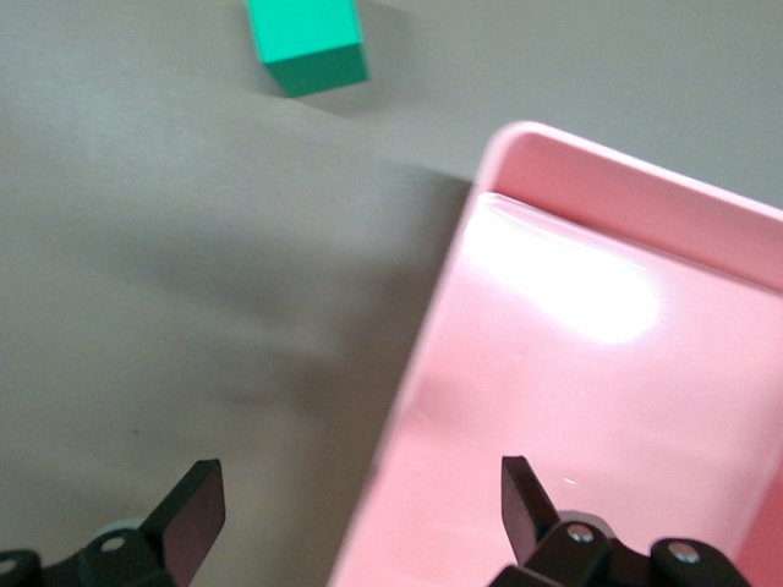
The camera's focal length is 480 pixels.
### What's the planar correction from the current tool axis to the pink tray at (602, 339)? Answer in mm. Positive means right and up.
+134, +21

### What's the approach-axis offset to the pink tray at (602, 339) from the fingertips? Answer in mm.
114

